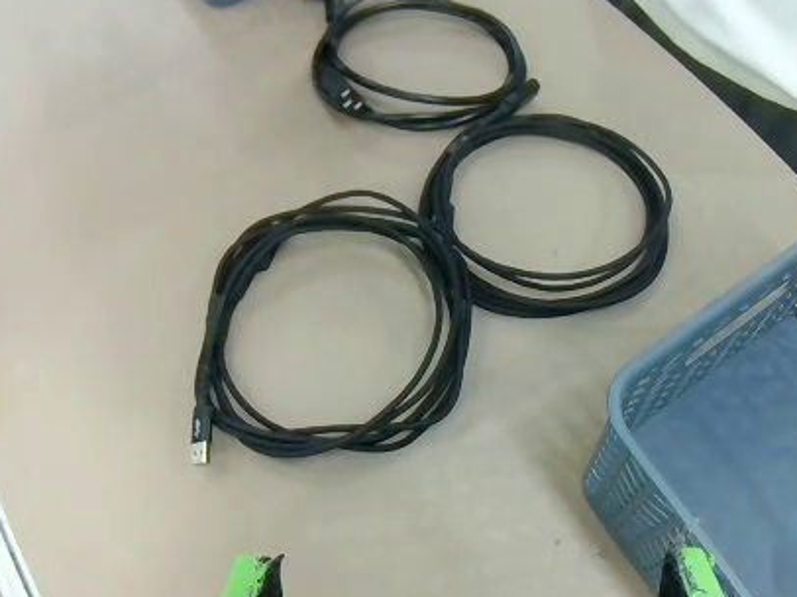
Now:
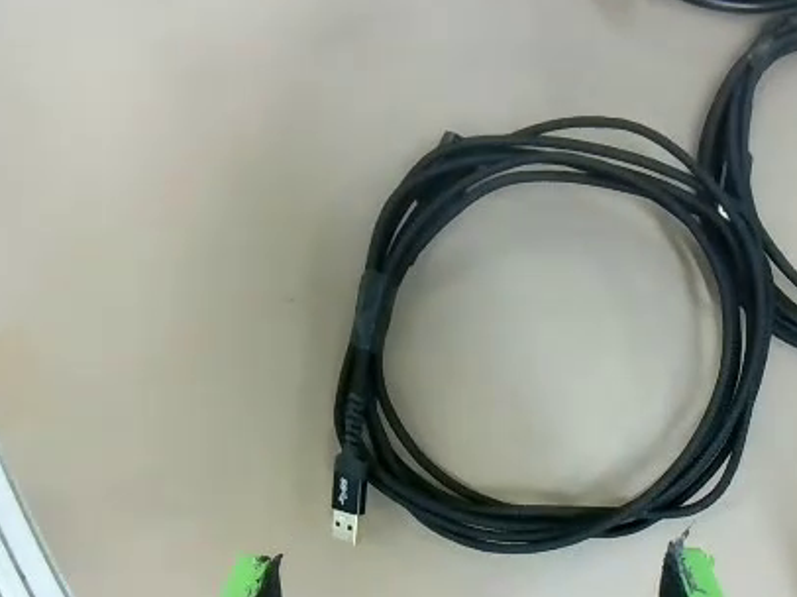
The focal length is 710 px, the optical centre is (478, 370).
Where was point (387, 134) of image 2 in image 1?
[228, 230]
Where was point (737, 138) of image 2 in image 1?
[440, 200]
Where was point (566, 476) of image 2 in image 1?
[346, 412]
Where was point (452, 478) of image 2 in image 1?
[270, 422]
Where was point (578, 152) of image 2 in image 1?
[330, 211]
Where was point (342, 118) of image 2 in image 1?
[202, 224]
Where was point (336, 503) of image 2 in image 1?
[193, 438]
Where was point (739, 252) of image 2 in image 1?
[439, 252]
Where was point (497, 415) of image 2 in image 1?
[298, 379]
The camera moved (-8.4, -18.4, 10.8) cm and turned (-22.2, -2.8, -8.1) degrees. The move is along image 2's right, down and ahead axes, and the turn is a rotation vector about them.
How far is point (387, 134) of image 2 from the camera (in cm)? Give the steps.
In image 1: (228, 230)
Lens distortion: too large to triangulate
Depth ≈ 27.8 cm
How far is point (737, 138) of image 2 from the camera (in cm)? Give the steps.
In image 1: (440, 200)
Lens distortion: too large to triangulate
Depth ≈ 26.9 cm
